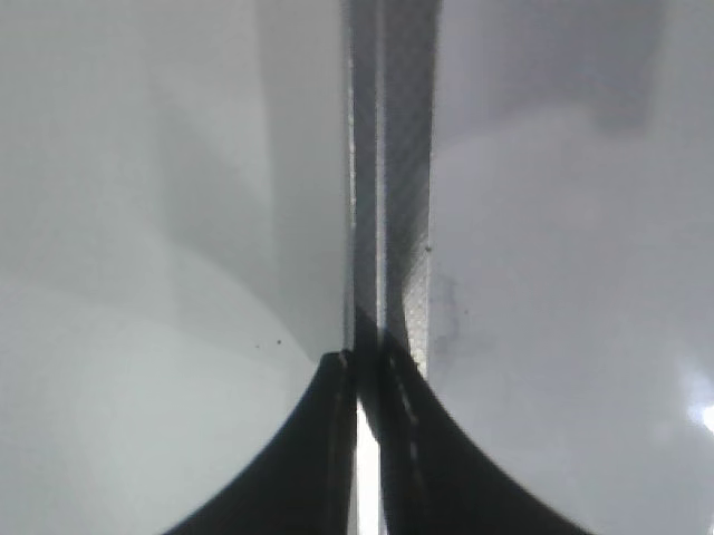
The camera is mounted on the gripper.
**What depth does the camera see the point at (244, 37) at (millimeters)?**
Approx. 103 mm.

**At what distance from the camera does the grey frame rail at (391, 201) appear (millimeters)?**
Approx. 113 mm.

**Need depth of the point at (706, 251) from the camera. (in millimeters)**
Approx. 121 mm.

**Need depth of the point at (86, 305) from the camera. (in millimeters)**
Approx. 120 mm.

**What's nearer the camera in this picture, the point at (598, 379) or the point at (512, 516)?**
The point at (512, 516).

**For this image, is the point at (693, 409) less than 200 mm away from the camera? (Y/N)**
Y.

**What is the Euclidean distance between the grey frame rail at (391, 201) and the point at (244, 37) (millimeters)?**
Approx. 42 mm.

**Depth reading at the point at (669, 352) (millimeters)?**
Approx. 130 mm.

